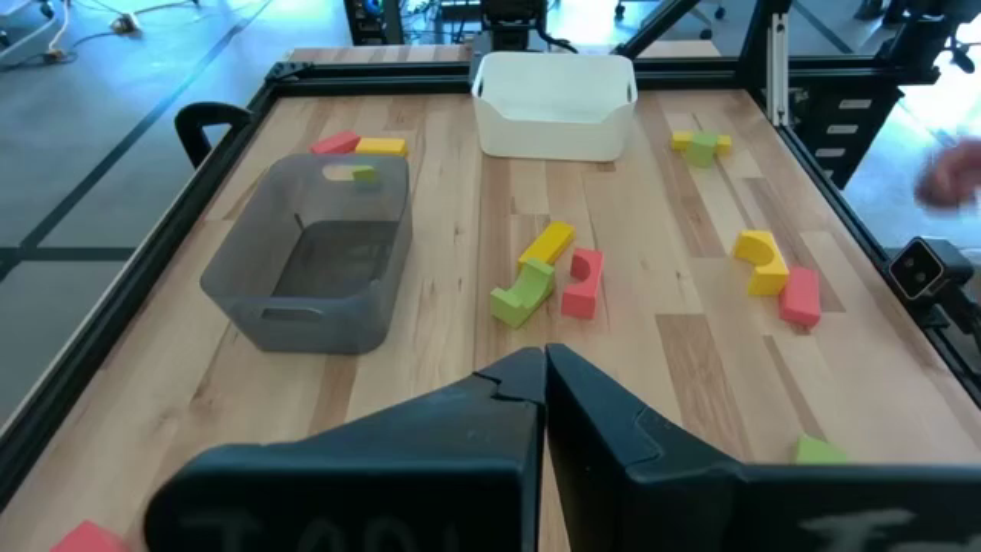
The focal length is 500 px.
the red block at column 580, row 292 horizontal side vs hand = right
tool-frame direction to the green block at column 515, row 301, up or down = down
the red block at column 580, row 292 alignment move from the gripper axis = 6.3 centimeters right, 10.4 centimeters down
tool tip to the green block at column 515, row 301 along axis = 30.6 centimeters
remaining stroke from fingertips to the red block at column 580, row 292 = 31.1 centimeters
